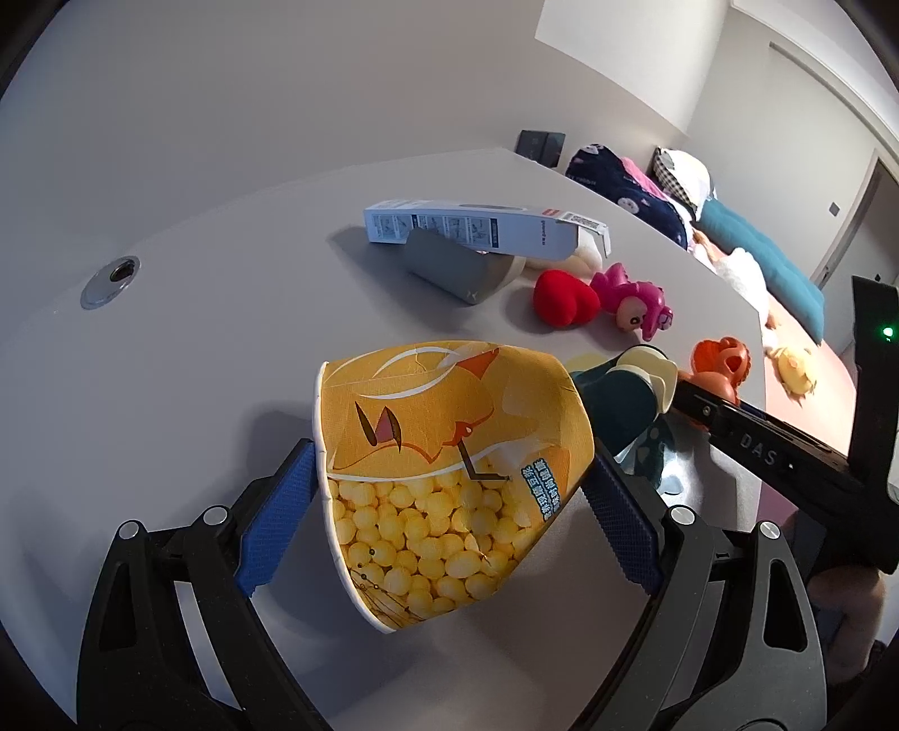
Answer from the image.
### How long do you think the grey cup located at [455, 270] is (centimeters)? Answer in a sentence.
Tip to tip, the grey cup located at [455, 270] measures about 7.0 cm.

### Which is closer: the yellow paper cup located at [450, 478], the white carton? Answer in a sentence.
Weighing the yellow paper cup located at [450, 478] against the white carton for camera distance, the nearer is the yellow paper cup.

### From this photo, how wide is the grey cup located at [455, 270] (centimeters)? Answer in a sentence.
The estimated width of the grey cup located at [455, 270] is 3.0 cm.

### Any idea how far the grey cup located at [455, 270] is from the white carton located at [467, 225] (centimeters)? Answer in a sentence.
The grey cup located at [455, 270] and the white carton sit about 2.8 cm from each other.

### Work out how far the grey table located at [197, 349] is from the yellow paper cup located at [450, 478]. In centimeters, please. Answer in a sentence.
From the grey table to the yellow paper cup located at [450, 478] it is 15.6 cm.

